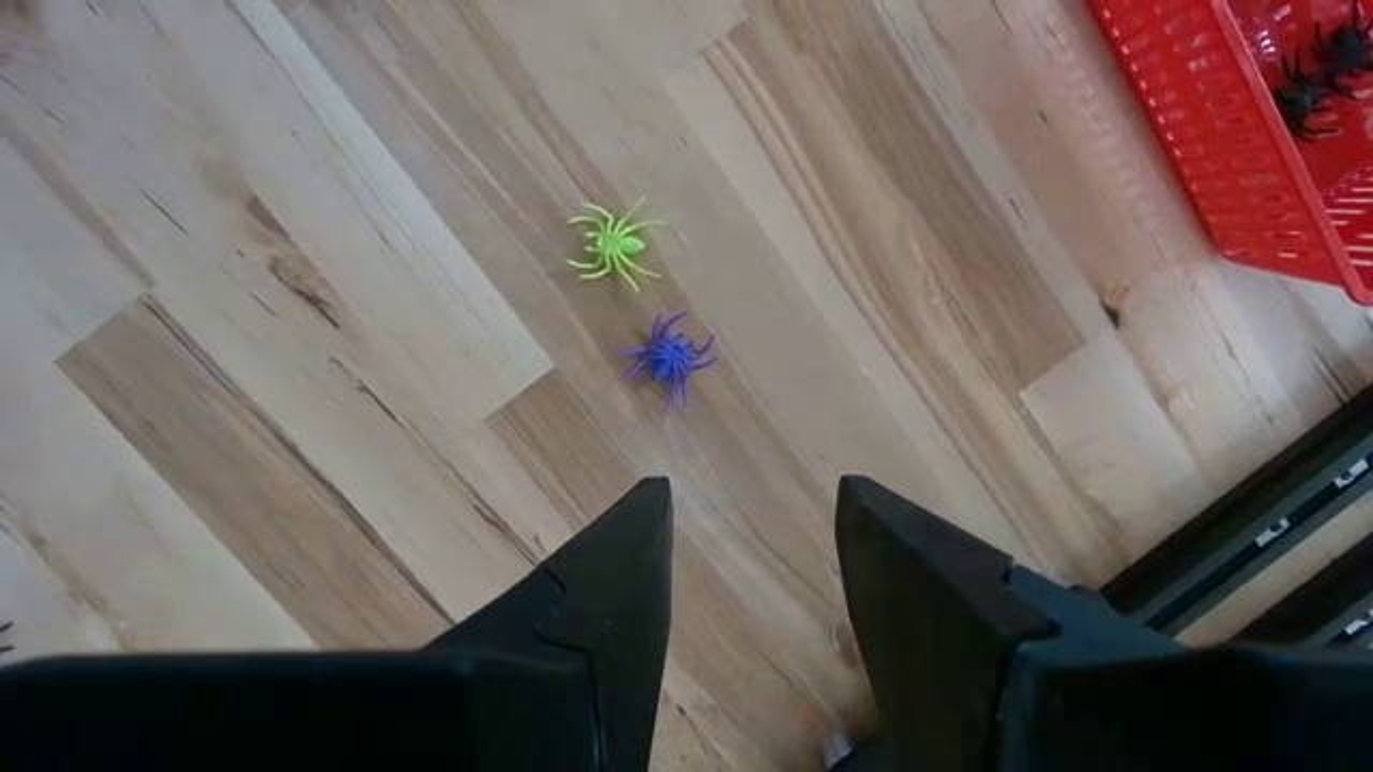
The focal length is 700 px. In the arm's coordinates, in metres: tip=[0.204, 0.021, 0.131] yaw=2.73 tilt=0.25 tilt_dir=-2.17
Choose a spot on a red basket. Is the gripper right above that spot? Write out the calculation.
Red basket: at (1279, 191)
Spot straight below the gripper: (709, 391)
Gap right in the image ≈ 0.177 m
Gap up in the image ≈ 0.069 m
Image right, in the arm's axes = (cos(yaw), sin(yaw)) = (cos(2.73), sin(2.73)) = (-0.916, 0.400)
Image up, in the arm's axes = (-sin(yaw), cos(yaw)) = (-0.400, -0.916)
Move = gap right × image right + gap up × image up = 0.177 × (-0.916, 0.400) + 0.069 × (-0.400, -0.916) = (-0.190, 0.008) m
Target = tip + move = (0.204, 0.021) + (-0.190, 0.008) = (0.014, 0.029) m
Distance to move = √((-0.190)² + 0.008²) = 0.190 m
Lined up (within 0.02 m)? 0.190 ≥ 0.02, so no
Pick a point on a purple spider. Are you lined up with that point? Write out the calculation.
Purple spider: at (670, 354)
Spot straight below the gripper: (709, 391)
Gap right in the image ≈ -0.014 m
Gap up in the image ≈ 0.014 m
Image right, in the arm's axes = (cos(yaw), sin(yaw)) = (cos(2.73), sin(2.73)) = (-0.916, 0.400)
Image up, in the arm's axes = (-sin(yaw), cos(yaw)) = (-0.400, -0.916)
Move = gap right × image right + gap up × image up = -0.014 × (-0.916, 0.400) + 0.014 × (-0.400, -0.916) = (0.007, -0.018) m
Target = tip + move = (0.204, 0.021) + (0.007, -0.018) = (0.211, 0.003) m
Distance to move = √(0.007² + (-0.018)²) = 0.019 m
Lined up (within 0.02 m)? 0.019 < 0.02, so yes
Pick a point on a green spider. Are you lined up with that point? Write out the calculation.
Green spider: at (612, 243)
Spot straight below the gripper: (709, 391)
Gap right in the image ≈ -0.034 m
Gap up in the image ≈ 0.053 m
Image right, in the arm's axes = (cos(yaw), sin(yaw)) = (cos(2.73), sin(2.73)) = (-0.916, 0.400)
Image up, in the arm's axes = (-sin(yaw), cos(yaw)) = (-0.400, -0.916)
Move = gap right × image right + gap up × image up = -0.034 × (-0.916, 0.400) + 0.053 × (-0.400, -0.916) = (0.010, -0.062) m
Target = tip + move = (0.204, 0.021) + (0.010, -0.062) = (0.214, -0.041) m
Distance to move = √(0.010² + (-0.062)²) = 0.063 m
Lined up (within 0.02 m)? 0.063 ≥ 0.02, so no
